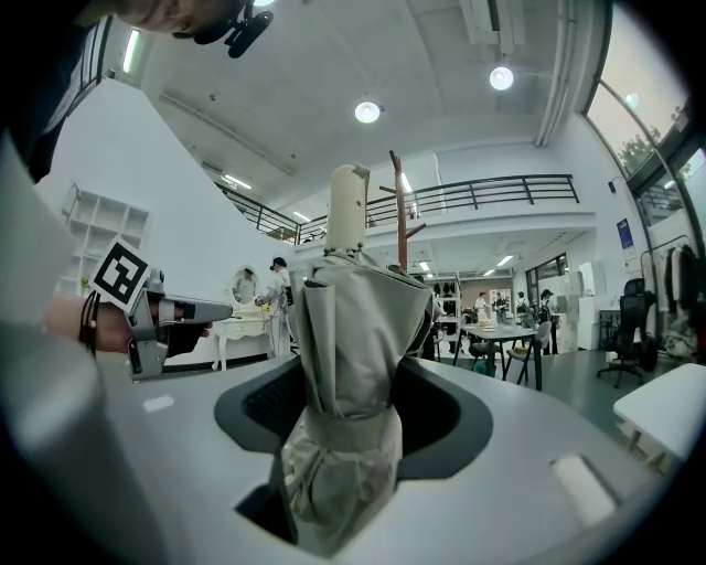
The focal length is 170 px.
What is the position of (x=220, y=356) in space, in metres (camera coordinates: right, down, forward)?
(-1.840, 1.104, 1.800)

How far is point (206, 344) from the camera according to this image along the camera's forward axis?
1.707 m

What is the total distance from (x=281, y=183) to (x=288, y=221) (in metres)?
1.755

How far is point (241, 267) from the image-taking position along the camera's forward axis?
229.6 centimetres

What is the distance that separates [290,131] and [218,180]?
145.28 inches

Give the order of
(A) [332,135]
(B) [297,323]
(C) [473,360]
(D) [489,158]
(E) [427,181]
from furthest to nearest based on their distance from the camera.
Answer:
(E) [427,181]
(A) [332,135]
(D) [489,158]
(C) [473,360]
(B) [297,323]

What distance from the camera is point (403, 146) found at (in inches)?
143.36

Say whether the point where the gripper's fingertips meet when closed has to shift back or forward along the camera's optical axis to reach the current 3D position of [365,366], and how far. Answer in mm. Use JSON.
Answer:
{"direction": "back", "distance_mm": 29}

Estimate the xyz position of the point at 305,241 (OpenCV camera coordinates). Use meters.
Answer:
(-1.571, -1.145, 5.176)

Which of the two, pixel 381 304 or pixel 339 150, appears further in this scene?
pixel 339 150

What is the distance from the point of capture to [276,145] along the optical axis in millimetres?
3874

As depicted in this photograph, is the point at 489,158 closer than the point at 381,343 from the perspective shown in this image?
No

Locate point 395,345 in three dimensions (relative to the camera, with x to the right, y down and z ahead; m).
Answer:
(0.022, 0.037, 0.083)

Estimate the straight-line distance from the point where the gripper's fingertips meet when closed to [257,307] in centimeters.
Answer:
256.4

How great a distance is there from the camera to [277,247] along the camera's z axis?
437.0 cm

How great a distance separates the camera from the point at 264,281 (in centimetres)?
266.3

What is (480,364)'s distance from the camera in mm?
1534

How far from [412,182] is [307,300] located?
5.831 meters

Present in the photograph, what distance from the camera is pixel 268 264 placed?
9.127ft

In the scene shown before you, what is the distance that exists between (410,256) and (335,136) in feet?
12.751

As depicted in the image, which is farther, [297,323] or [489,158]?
[489,158]

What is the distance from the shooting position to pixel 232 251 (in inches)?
84.91

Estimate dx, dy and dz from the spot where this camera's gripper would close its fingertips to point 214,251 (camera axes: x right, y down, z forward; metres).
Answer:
(-1.916, -0.408, 1.791)

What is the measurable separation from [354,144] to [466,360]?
220.72 inches

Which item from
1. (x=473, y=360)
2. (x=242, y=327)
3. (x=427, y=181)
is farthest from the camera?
(x=427, y=181)

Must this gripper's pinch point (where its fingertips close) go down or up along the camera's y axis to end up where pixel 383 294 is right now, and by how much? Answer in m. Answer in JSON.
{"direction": "up", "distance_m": 0.044}

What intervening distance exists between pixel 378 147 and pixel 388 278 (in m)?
5.182
